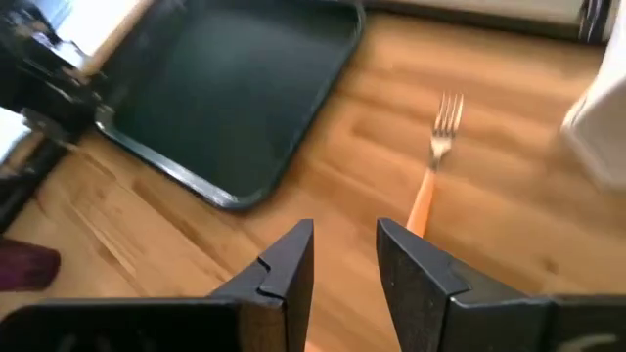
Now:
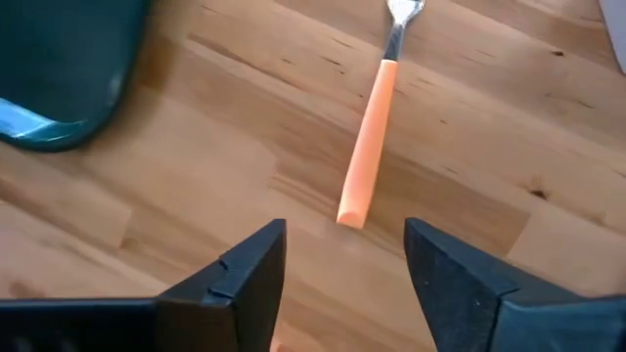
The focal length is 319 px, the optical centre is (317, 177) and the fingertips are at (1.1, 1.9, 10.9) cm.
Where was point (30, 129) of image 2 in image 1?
[221, 198]
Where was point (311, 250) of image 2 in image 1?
[368, 290]
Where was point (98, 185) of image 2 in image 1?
[247, 237]
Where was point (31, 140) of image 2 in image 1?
[220, 203]
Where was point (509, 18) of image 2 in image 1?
[513, 153]
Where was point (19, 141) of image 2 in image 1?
[212, 202]
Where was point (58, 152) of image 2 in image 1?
[232, 212]
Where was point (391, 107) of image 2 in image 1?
[432, 199]
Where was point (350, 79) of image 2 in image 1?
[409, 186]
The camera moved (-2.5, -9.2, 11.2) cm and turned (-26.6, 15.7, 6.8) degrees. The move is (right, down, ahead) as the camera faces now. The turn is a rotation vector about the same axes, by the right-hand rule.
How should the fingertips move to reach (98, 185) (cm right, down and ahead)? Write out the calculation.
Match in image 1: (247, 237)
Lens distortion: small
Without the rotation = (247, 237) rotated by (26.6, -15.7, -6.8) degrees = (143, 98)
Shift in y = 98 - 185 = -87 px
Pixels from centre = 98 - 177 = -79 px
Depth = (focal length · move down - pixels from centre · move ahead) / shift = (319 · (-9.2) - (-79) · 11.2) / (-87) = (-2934.8 - (-884.8)) / (-87) = -2050 / (-87) = 23.6 cm
Right of the camera ≈ -16.4 cm
Down from the camera ≈ 0.6 cm
From the fingertips = (right, down, depth) - fingertips = (-16.4, 0.6, 23.6) - (1.1, 1.9, 10.9) = (-17.5, -1.3, 12.7) cm
Between the fingers? no
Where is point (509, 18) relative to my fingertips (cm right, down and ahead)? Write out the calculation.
Match in image 1: (513, 153)
Lens distortion: small
Without the rotation = (513, 153) rotated by (26.6, -15.7, -6.8) degrees = (415, -21)
Shift in x = 415 - 509 = -94 px
Pixels from centre = 415 - 317 = 98 px
Depth = (focal length · move right - pixels from centre · move ahead) / shift = (319 · (-2.5) - 98 · 11.2) / (-94) = (-797.5 - 1097.6) / (-94) = -1895.1 / (-94) = 20.2 cm
Right of the camera ≈ 12.3 cm
Down from the camera ≈ -10.2 cm
From the fingertips = (right, down, depth) - fingertips = (12.3, -10.2, 20.2) - (1.1, 1.9, 10.9) = (11.2, -12.1, 9.3) cm
Between the fingers? no
